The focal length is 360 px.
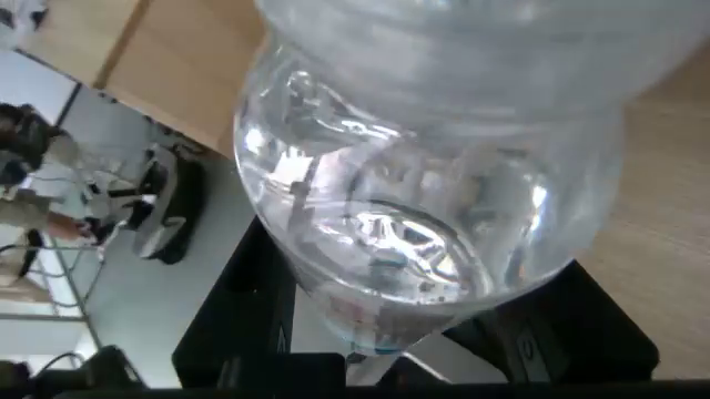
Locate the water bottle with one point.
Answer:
(432, 200)

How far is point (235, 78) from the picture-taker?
0.820m

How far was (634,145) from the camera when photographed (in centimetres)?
35.2
